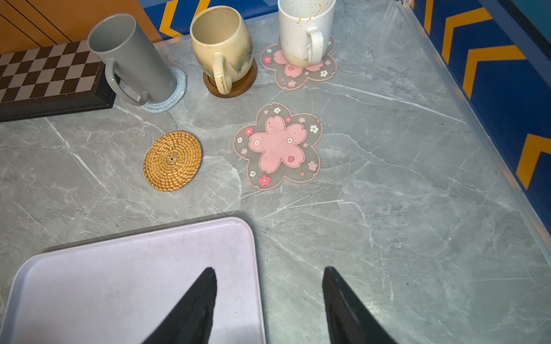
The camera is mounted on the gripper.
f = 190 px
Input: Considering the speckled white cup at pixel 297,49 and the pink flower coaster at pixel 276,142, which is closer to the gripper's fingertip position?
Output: pink flower coaster
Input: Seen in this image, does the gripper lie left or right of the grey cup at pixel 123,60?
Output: right
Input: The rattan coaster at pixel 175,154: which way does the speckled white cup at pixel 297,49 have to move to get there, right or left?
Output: left
